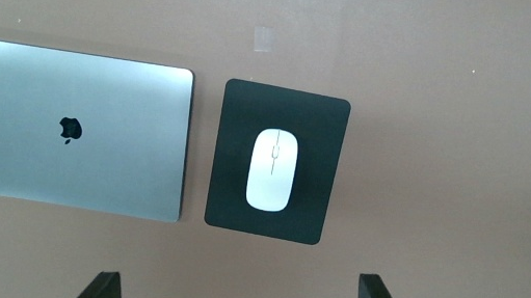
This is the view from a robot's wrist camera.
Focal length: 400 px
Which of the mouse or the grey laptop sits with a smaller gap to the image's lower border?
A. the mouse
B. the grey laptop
A
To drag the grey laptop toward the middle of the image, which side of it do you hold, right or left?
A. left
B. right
B
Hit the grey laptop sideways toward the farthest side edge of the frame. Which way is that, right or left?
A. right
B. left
A
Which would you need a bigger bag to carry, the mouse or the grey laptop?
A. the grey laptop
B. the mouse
A
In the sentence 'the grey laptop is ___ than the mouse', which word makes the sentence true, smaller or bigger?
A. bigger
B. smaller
A
